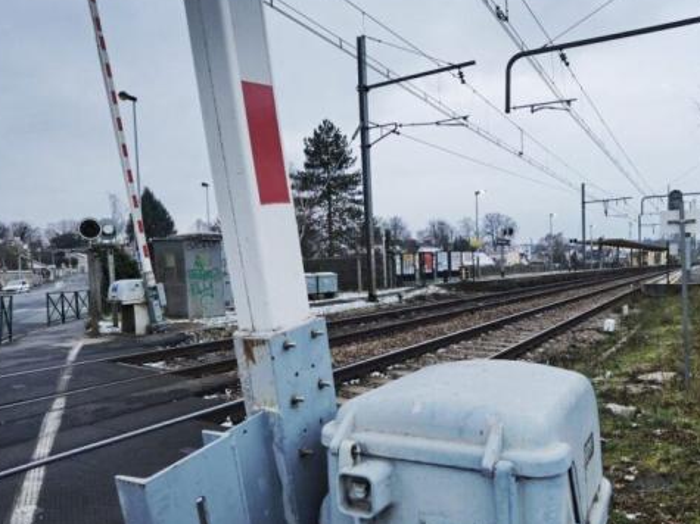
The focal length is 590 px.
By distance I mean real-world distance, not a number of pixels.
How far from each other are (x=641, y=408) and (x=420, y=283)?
28.6m

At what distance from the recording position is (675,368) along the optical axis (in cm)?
783

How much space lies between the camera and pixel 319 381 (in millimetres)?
2462

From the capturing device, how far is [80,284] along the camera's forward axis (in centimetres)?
7320

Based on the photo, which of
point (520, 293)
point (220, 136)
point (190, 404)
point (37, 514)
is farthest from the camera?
point (520, 293)

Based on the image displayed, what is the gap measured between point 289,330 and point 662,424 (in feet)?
14.6

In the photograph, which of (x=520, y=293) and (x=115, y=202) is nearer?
(x=520, y=293)

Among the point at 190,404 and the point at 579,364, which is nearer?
the point at 190,404

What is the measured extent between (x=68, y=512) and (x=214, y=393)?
373 centimetres

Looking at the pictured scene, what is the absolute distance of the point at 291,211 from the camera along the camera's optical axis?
8.39 feet

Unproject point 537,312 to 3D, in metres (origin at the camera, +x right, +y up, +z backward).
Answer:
(5.48, -1.49, -16.70)

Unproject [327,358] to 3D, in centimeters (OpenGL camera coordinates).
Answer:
(-9, -42, -254)

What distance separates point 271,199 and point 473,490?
53.3 inches

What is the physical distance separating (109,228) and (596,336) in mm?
12054

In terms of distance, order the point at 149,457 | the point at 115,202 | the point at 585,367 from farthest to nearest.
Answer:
1. the point at 115,202
2. the point at 585,367
3. the point at 149,457

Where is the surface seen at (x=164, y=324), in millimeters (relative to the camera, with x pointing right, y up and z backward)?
(-4427, -1524, -14467)

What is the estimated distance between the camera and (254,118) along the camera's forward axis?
2.35 meters

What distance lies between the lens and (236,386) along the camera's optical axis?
7876 millimetres

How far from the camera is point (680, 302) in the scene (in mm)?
19515

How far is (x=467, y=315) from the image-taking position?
1683 centimetres

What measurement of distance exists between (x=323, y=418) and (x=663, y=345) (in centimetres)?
979

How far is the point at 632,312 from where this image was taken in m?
17.5

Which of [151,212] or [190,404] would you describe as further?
[151,212]
